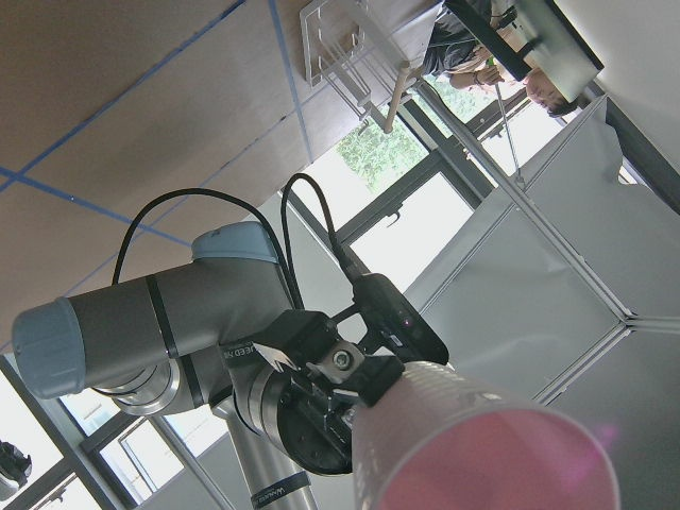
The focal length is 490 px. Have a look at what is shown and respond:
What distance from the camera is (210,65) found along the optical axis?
2.274 feet

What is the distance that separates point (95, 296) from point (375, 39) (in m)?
0.533

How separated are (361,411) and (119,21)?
0.491m

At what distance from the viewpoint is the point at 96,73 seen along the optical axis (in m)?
0.557

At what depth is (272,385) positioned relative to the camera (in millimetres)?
425

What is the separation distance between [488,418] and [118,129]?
2.131 ft

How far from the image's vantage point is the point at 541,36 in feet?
3.431

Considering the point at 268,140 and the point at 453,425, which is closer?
the point at 453,425

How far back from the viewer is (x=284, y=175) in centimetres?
133.0

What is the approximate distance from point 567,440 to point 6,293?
90.5 cm

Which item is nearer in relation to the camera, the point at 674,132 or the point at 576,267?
the point at 576,267

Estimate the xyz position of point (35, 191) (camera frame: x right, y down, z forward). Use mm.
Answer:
(-405, -88, 655)

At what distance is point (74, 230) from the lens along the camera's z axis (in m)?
0.805

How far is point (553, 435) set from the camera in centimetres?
17.8

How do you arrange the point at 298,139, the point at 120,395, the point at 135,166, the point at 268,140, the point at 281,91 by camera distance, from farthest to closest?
the point at 298,139
the point at 268,140
the point at 281,91
the point at 135,166
the point at 120,395

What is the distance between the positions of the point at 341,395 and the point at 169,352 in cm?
22.9

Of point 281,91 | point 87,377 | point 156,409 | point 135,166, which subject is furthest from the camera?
point 281,91

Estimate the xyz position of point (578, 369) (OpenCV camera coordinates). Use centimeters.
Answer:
(64.5, 30.2, 133.8)

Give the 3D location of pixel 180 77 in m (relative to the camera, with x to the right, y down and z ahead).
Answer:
(-0.217, -0.245, 0.668)

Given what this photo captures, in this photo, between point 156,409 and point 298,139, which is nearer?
point 156,409

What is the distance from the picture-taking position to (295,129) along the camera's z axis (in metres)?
1.114

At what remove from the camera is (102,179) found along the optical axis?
74.1 centimetres

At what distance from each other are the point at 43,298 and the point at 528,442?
976 mm
